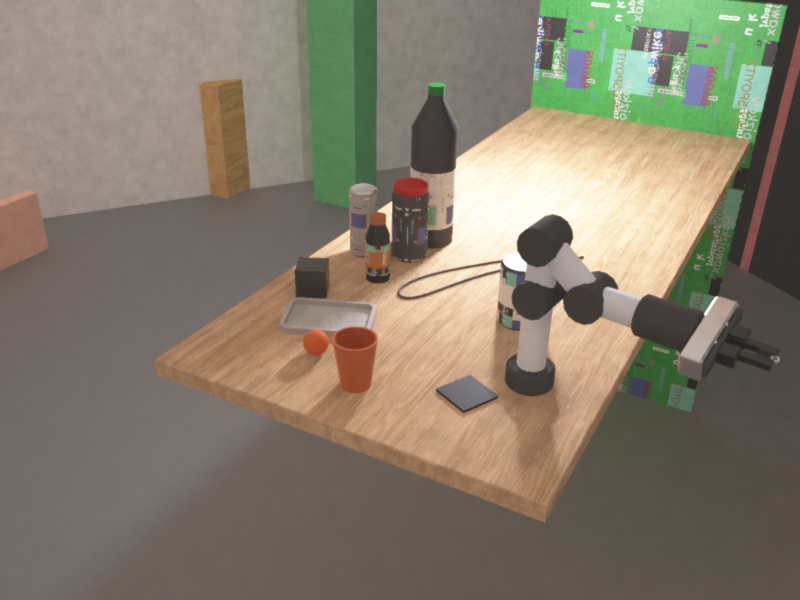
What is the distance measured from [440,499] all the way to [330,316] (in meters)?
1.111

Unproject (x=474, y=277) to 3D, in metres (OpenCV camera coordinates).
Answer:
(0.137, -0.041, 1.488)

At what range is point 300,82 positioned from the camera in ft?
13.757

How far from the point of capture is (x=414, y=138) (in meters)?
1.513

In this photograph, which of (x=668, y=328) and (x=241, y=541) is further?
(x=241, y=541)

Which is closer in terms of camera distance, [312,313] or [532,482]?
[532,482]

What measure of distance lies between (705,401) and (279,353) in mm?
1926

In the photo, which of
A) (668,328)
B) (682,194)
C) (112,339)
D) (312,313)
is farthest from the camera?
(112,339)

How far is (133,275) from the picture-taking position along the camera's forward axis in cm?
345.7

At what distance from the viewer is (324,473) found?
2.389 m

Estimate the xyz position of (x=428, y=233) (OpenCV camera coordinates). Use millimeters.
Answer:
(56, -130, 1584)

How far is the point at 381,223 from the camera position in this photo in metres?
1.419

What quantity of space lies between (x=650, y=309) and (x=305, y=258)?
638mm

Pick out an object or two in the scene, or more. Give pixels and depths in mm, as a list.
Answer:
- bottle (377, 249): 1435 mm
- tray (326, 315): 1360 mm

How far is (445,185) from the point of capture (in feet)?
5.055

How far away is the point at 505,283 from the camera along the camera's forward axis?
1.303 meters

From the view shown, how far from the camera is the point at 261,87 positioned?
13.515 ft

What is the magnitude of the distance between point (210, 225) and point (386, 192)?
962 mm
